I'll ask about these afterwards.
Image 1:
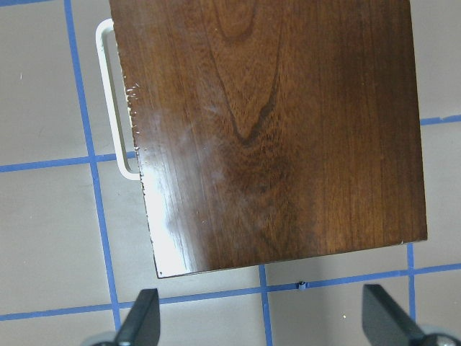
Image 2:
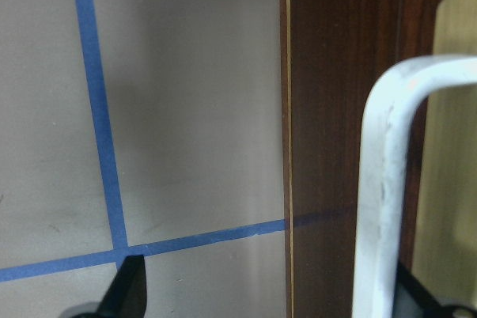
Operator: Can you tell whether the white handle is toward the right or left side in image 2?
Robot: Right.
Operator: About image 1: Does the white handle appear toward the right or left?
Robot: Left.
